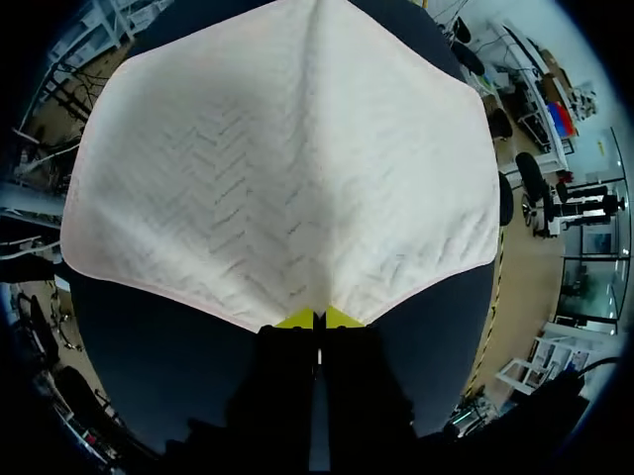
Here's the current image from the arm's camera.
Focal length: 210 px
Operator: What distance is there between the spot at pixel (433, 277) and the spot at pixel (191, 191) (cm)? Leave out the unit.
Robot: 27.9
Operator: Does the spot at pixel (433, 277) sit beyond the 10 cm mark from the camera?
Robot: yes
Operator: In the actual world, the spot at pixel (220, 348) is how far from the spot at pixel (276, 316) (cm)? Leave out the unit.
Robot: 7.8
Operator: How far away does the spot at pixel (191, 191) sit from the point where this was shot (cm)? Leave out the unit.
Robot: 16.7
Operator: What is the direct line distance between the spot at pixel (301, 77) and the spot at pixel (264, 262) (cm)? Leave out the unit.
Robot: 20.7
